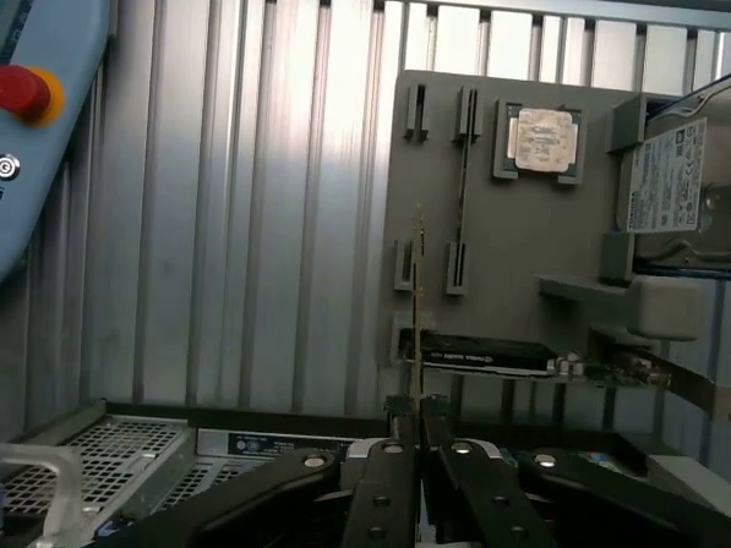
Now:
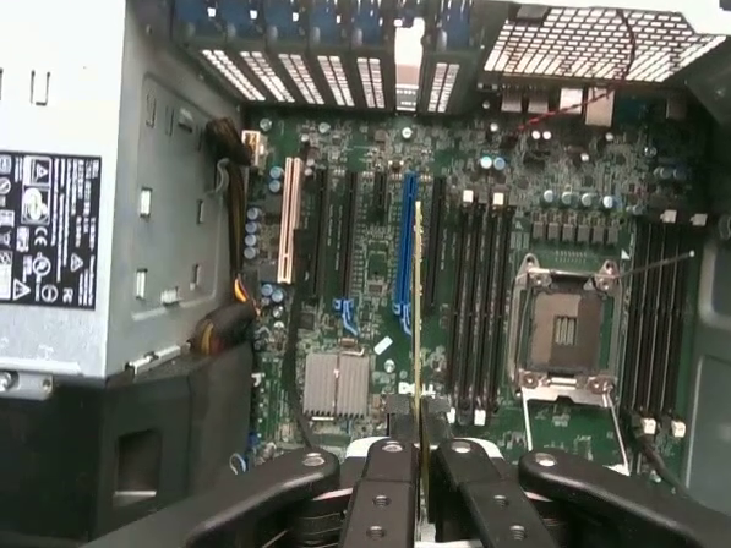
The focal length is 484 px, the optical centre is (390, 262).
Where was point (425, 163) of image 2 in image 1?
hidden
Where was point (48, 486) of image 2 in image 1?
out of view
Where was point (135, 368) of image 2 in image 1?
out of view
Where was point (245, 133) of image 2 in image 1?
hidden
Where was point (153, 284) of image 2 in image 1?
out of view
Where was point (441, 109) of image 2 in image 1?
hidden
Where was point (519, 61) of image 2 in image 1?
hidden
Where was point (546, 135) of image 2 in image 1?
hidden
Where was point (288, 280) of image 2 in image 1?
out of view
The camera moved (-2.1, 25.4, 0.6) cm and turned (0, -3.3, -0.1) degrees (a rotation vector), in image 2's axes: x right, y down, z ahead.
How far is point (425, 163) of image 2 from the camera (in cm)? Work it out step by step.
In image 1: hidden, so can't triangulate
Depth by eye ≈ 34.3 cm
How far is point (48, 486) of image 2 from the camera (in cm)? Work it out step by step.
In image 1: out of view, so can't triangulate
Depth by eye ≈ 20.3 cm
